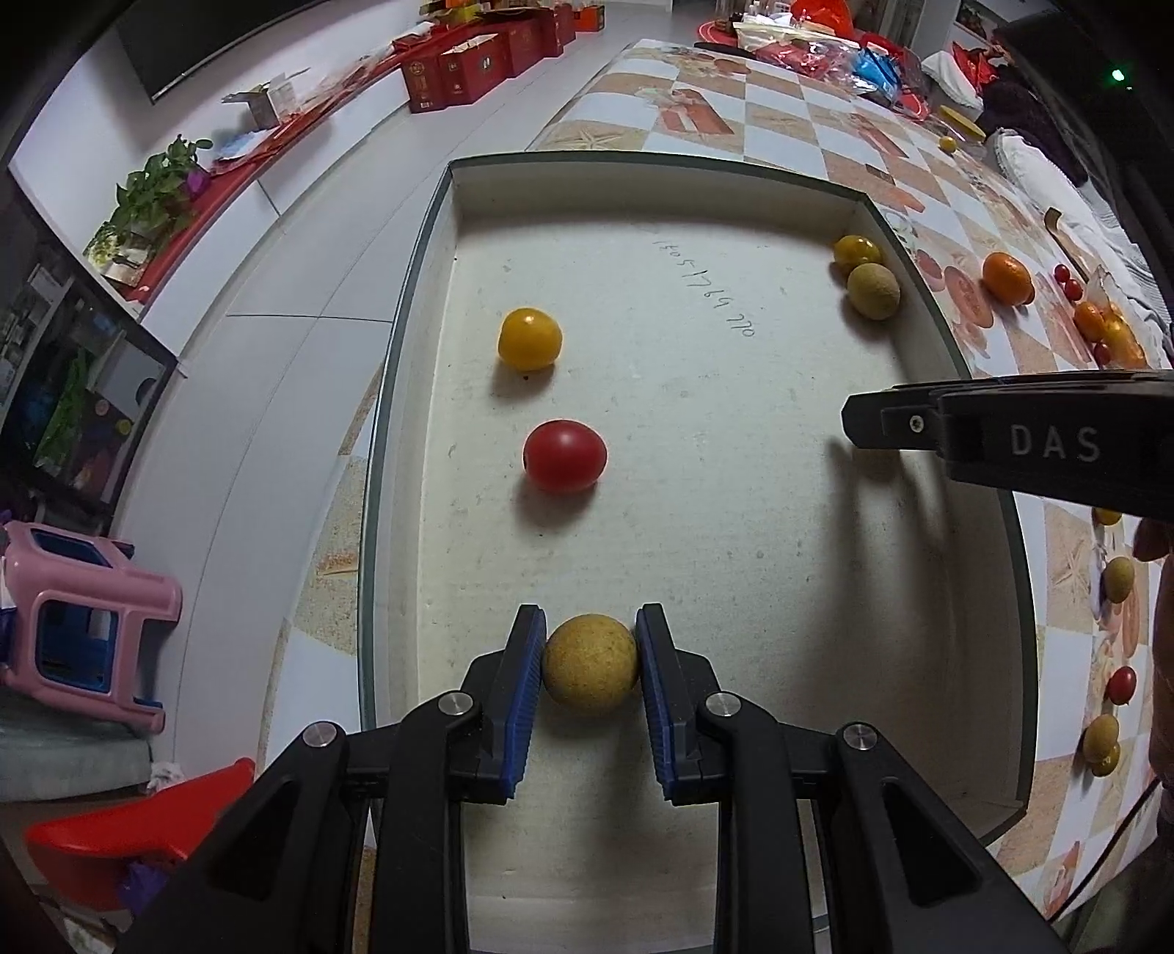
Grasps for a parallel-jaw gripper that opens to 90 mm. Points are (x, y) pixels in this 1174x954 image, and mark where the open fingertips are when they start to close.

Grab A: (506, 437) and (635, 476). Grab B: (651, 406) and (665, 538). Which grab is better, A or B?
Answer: A

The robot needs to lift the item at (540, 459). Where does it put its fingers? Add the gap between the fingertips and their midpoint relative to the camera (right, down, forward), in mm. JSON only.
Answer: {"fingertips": [[566, 407], [566, 533]], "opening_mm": 42, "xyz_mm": [-8, -10, 138]}

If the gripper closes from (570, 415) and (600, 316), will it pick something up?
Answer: No

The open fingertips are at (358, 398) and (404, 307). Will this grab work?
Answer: No

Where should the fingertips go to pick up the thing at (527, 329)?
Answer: [[470, 365], [594, 345]]

